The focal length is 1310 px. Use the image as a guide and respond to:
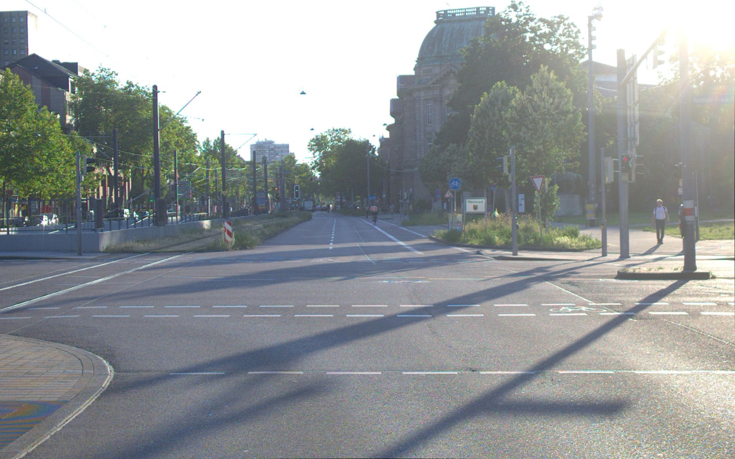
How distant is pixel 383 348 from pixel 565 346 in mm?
2018

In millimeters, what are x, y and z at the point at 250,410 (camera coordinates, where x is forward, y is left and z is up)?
(9918, 865, -1398)

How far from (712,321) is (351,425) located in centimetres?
926

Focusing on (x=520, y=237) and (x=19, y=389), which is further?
(x=520, y=237)

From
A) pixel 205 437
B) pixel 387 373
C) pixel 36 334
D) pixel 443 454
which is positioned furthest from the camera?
pixel 36 334

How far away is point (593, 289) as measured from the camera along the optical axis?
23.5 m

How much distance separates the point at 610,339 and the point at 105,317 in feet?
22.9

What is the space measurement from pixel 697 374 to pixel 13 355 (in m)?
6.75

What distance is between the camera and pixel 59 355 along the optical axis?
13.3 metres

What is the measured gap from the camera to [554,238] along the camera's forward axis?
170 feet

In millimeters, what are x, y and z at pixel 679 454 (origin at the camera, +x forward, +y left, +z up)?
(8122, -1947, -1413)

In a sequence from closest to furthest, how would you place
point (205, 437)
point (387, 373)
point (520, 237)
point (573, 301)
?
point (205, 437) → point (387, 373) → point (573, 301) → point (520, 237)

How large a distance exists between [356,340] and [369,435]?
6.10 metres

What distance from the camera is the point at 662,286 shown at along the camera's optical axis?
2405 cm

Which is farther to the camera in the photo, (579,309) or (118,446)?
(579,309)

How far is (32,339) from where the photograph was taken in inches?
603

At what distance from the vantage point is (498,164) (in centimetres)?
6949

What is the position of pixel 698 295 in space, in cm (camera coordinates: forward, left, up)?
(2190, -556, -117)

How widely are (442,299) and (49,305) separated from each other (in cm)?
622

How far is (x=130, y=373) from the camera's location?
39.7 ft

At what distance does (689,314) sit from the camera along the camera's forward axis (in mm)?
18051

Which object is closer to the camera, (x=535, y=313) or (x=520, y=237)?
(x=535, y=313)

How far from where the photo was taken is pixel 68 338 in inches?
602
